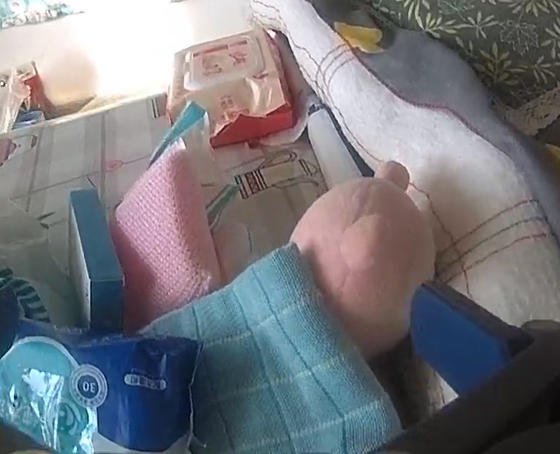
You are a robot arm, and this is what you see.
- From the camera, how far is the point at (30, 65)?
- 193.8 centimeters
